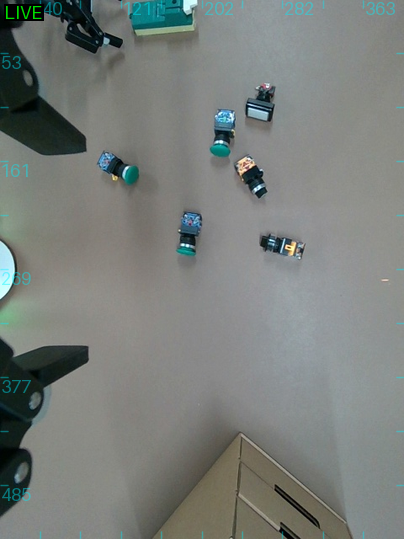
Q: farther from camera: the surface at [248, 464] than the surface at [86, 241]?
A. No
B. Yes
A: A
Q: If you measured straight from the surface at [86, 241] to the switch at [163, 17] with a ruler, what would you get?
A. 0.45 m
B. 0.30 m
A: A
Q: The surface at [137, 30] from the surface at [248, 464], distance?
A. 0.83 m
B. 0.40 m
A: A
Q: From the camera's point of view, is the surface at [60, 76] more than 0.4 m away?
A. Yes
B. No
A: A
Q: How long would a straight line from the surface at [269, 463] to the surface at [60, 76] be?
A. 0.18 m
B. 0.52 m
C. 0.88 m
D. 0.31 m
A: C
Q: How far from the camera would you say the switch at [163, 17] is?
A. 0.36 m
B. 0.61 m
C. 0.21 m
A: B
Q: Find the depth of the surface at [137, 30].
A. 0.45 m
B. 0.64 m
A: B
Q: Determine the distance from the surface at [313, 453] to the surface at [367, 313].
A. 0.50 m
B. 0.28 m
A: B
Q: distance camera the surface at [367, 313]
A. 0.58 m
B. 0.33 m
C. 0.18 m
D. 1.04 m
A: A
